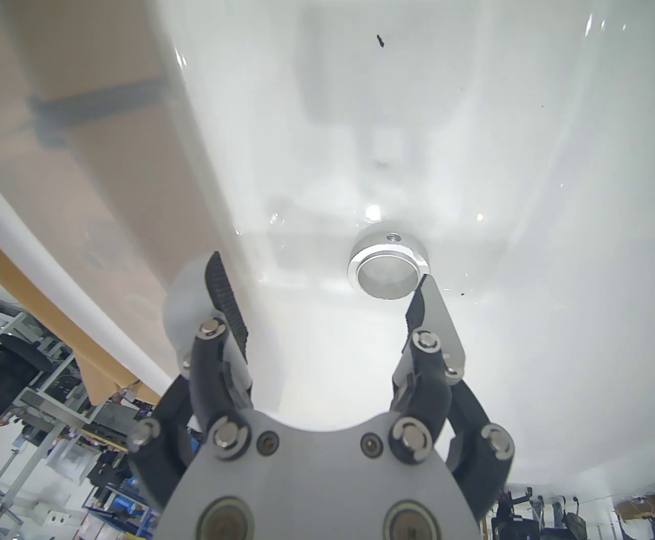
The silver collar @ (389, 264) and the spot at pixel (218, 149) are 118 millimetres apart.
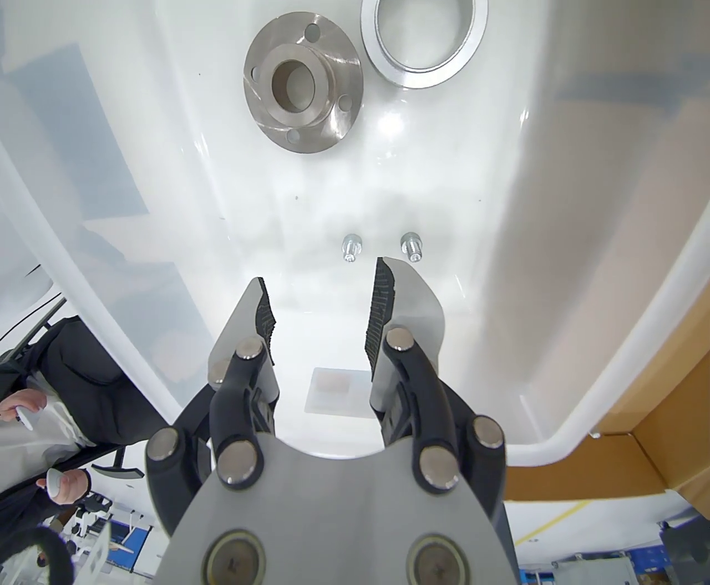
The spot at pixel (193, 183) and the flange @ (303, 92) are 87 millimetres apart.
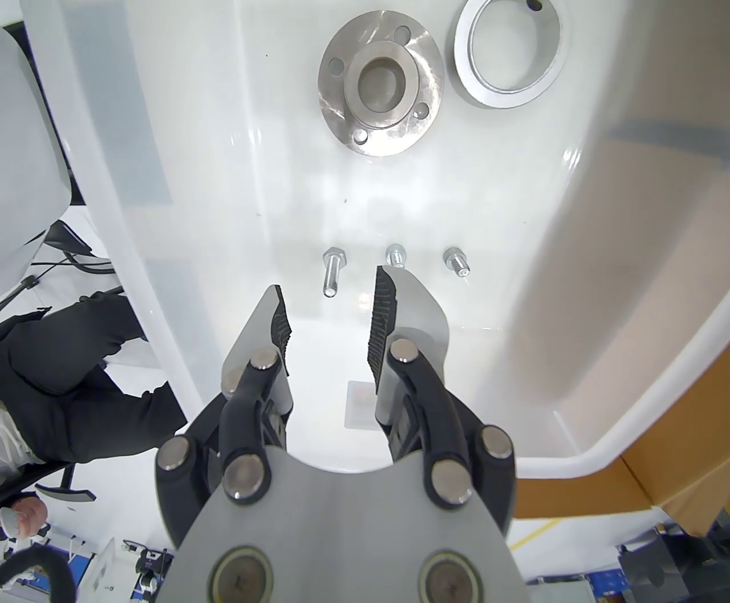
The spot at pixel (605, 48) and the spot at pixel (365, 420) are 214 millimetres apart.
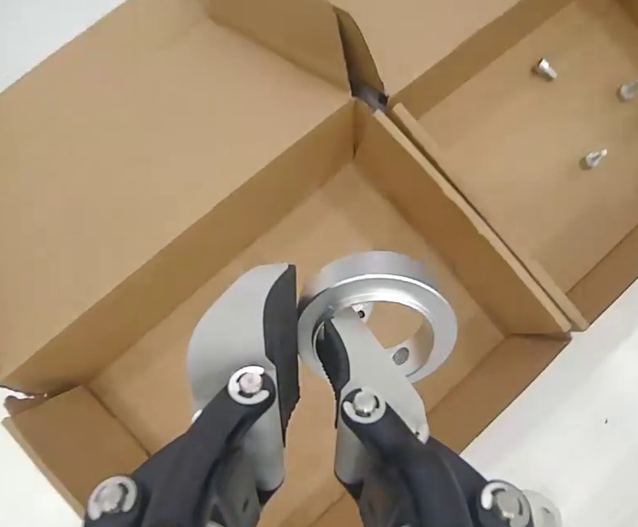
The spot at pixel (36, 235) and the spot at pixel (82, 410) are 140 millimetres apart.
